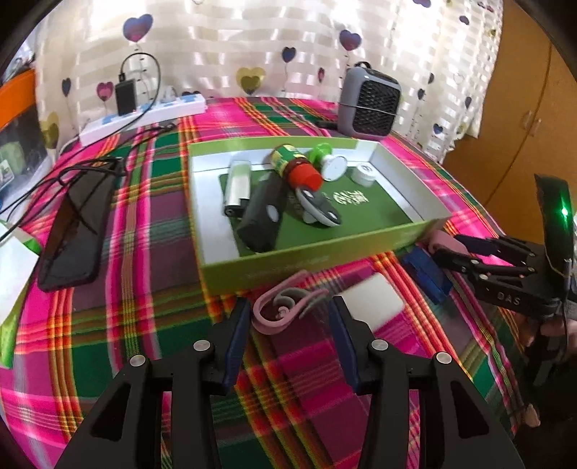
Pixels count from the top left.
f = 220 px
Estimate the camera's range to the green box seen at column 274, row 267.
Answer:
It's about 13.1 cm away.
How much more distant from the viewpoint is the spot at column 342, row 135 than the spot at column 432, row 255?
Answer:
by 15.9 cm
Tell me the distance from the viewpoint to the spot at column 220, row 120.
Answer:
Around 31.8 cm.
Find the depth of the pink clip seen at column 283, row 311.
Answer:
Close to 12.4 cm.
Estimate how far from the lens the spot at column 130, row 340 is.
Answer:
Looks like 10.3 cm.
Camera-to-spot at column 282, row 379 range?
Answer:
I'd estimate 10.9 cm.
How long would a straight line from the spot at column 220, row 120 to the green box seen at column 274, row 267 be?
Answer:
The distance is about 30.9 cm.
